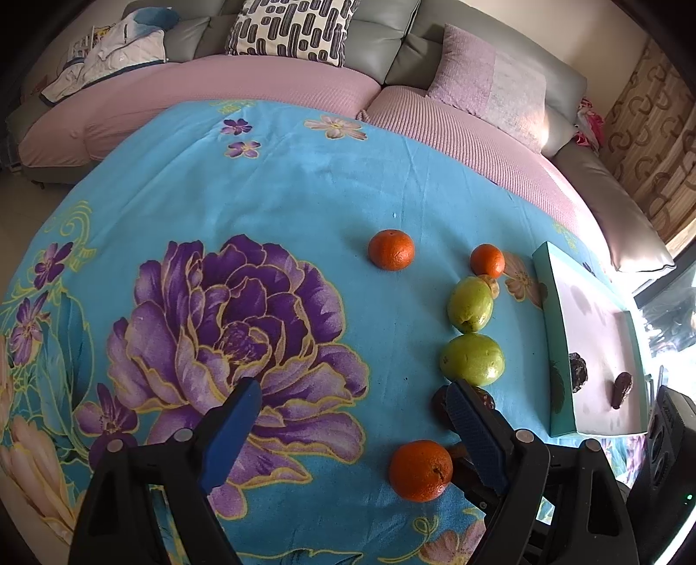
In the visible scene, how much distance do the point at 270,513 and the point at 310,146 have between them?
0.342 metres

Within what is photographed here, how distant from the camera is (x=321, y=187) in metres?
0.239

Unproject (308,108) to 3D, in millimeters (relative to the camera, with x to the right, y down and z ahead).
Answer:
(-68, -304, 323)

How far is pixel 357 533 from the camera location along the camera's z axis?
0.372 feet

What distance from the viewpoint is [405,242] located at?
0.198 m

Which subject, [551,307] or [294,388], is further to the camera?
[551,307]

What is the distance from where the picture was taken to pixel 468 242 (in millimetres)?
261

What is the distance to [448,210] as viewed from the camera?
10.92 inches

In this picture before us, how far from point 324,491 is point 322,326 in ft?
0.339

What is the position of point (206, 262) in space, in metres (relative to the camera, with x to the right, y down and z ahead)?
(-0.105, -0.032, 0.169)

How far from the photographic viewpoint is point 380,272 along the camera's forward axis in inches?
8.15

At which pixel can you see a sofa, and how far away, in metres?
[305, 87], 0.397 metres

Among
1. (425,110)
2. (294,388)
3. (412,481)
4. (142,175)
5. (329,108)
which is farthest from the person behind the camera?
(425,110)

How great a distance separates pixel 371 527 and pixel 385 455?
0.048 m

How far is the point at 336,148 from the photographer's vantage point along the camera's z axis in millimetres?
280

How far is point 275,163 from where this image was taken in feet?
0.786

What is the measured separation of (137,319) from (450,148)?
50.9 cm

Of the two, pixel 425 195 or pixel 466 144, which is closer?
pixel 425 195
